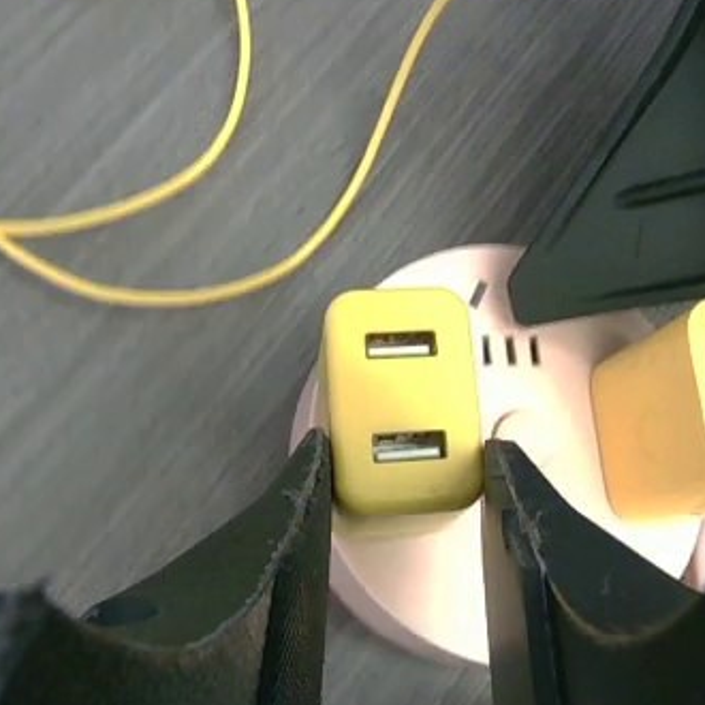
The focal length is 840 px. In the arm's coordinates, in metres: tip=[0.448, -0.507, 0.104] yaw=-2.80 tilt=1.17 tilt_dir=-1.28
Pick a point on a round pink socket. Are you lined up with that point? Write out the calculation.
Round pink socket: pixel (402, 580)
Where the gripper would land if it went straight down: (417, 451)
Error right in the picture ~ 0.002 m
Error up in the picture ~ -0.021 m
Picture right, in the arm's axes = (cos(yaw), sin(yaw)) = (cos(-2.80), sin(-2.80)) = (-0.942, -0.335)
Picture up, in the arm's axes = (-sin(yaw), cos(yaw)) = (0.335, -0.942)
Move = error right * picture right + error up * picture up = 0.002 * (-0.942, -0.335) + (-0.021) * (0.335, -0.942) = (-0.009, 0.019) m
Target = tip + move = (0.448, -0.507) + (-0.009, 0.019) = (0.439, -0.488) m
Length of the move = sqrt((-0.009)**2 + 0.019**2) = 0.021 m
Lined up (within 0.02 m)? 0.021 >= 0.02, so no
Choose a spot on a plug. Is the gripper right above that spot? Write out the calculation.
Plug: pixel (402, 392)
Where the gripper would land if it went straight down: (417, 451)
Error right in the picture ~ -0.004 m
Error up in the picture ~ 0.008 m
Picture right, in the arm's axes = (cos(yaw), sin(yaw)) = (cos(-2.80), sin(-2.80)) = (-0.942, -0.335)
Picture up, in the arm's axes = (-sin(yaw), cos(yaw)) = (0.335, -0.942)
Move = error right * picture right + error up * picture up = -0.004 * (-0.942, -0.335) + 0.008 * (0.335, -0.942) = (0.006, -0.006) m
Target = tip + move = (0.448, -0.507) + (0.006, -0.006) = (0.454, -0.513) m
Length of the move = sqrt(0.006**2 + (-0.006)**2) = 0.008 m
Lined up (within 0.02 m)? 0.008 < 0.02, so yes
